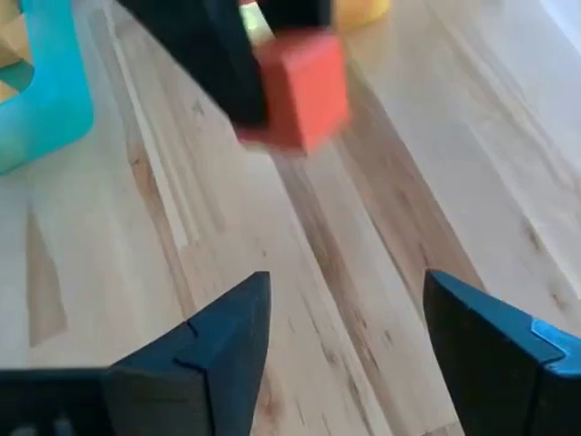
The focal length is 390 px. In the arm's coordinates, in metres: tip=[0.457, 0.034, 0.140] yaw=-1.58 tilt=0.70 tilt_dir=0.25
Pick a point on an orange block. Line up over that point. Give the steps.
Orange block: at (301, 56)
Spot straight below the gripper: (379, 319)
Offset right in the image ~ -0.014 m
Offset up in the image ~ 0.075 m
Image right, in the arm's axes = (cos(yaw), sin(yaw)) = (cos(-1.58), sin(-1.58)) = (-0.009, -1.000)
Image up, in the arm's axes = (-sin(yaw), cos(yaw)) = (1.000, -0.009)
Move = offset right * image right + offset up * image up = -0.014 * (-0.009, -1.000) + 0.075 * (1.000, -0.009) = (0.075, 0.013) m
Goal = tip + move = (0.457, 0.034) + (0.075, 0.013) = (0.532, 0.047) m
Distance to move = sqrt(0.075**2 + 0.013**2) = 0.076 m
Lined up before the move (within 0.02 m)? 0.076 >= 0.02, so no
